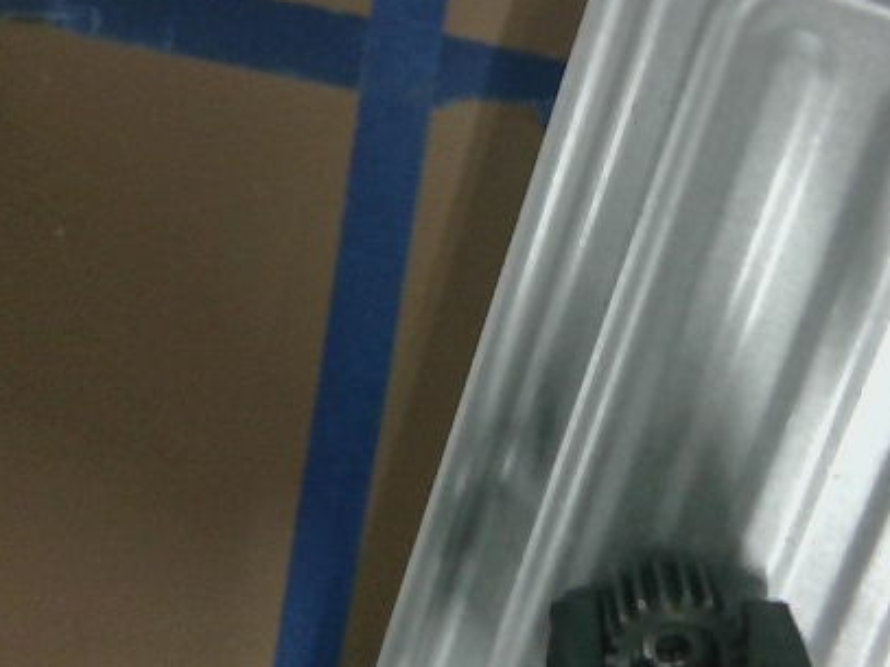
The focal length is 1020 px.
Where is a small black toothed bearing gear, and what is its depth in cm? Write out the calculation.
Location: (670, 622)
Opposite edges: (606, 643), (739, 634)
Apparent size = sqrt((739 - 606)^2 + (643 - 634)^2) = 133 px
Real size: about 1.9 cm
Depth = focal length * real size / apparent size = 1020 * 1.9 / 133 = 14.6 cm
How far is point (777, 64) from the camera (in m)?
0.141
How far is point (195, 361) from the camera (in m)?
0.147
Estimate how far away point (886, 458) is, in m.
0.154
